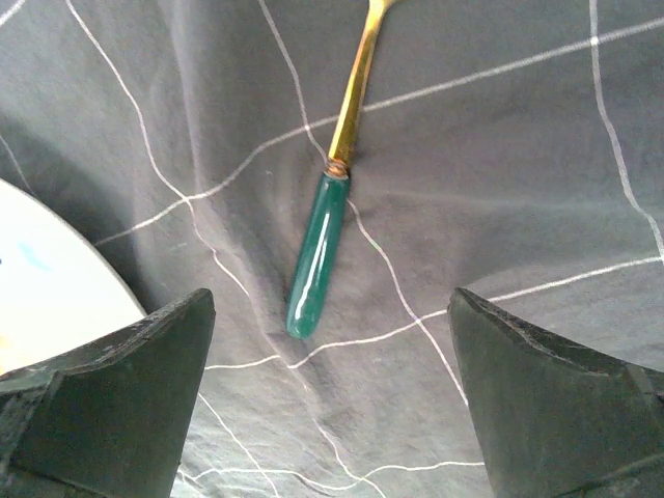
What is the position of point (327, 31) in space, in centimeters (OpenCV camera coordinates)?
(-0.3, -6.9, 12.8)

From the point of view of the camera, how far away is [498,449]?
105 millimetres

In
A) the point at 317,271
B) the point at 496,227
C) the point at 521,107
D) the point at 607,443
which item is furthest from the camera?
the point at 317,271

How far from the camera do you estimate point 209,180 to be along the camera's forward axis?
0.171 m

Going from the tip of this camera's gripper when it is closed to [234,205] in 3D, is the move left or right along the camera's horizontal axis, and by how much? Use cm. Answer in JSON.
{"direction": "left", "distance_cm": 4.1}

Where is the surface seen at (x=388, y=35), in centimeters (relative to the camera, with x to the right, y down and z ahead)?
(1.6, -6.5, 12.3)

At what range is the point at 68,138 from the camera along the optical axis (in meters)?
0.184

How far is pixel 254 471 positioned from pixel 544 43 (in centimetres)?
30.5

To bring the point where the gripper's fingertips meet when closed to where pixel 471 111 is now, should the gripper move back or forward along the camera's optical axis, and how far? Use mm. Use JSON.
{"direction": "back", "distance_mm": 23}

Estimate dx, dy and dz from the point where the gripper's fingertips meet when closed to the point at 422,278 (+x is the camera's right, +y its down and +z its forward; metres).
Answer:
(0.037, -0.005, 0.014)

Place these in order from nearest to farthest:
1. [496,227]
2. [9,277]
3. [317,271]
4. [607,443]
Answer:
[607,443] < [496,227] < [317,271] < [9,277]

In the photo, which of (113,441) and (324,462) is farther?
(324,462)

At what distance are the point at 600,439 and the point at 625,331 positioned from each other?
104 mm

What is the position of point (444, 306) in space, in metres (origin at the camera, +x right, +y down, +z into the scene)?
(0.045, 0.024, 0.167)

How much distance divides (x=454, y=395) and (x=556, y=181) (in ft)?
0.364

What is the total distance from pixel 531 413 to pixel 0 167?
0.260 meters

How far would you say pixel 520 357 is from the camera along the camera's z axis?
9.3 cm

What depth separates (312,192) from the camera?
0.159 metres

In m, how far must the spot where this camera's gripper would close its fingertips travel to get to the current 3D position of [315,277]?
0.024

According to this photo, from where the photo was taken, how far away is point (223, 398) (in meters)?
0.254

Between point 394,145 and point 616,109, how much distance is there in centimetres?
6.5

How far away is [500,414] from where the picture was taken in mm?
104

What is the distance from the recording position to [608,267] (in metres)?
0.138

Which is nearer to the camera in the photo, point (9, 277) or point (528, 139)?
point (528, 139)

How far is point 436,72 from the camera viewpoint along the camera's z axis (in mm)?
124

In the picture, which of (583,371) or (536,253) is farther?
(536,253)

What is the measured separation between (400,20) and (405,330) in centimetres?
12.1
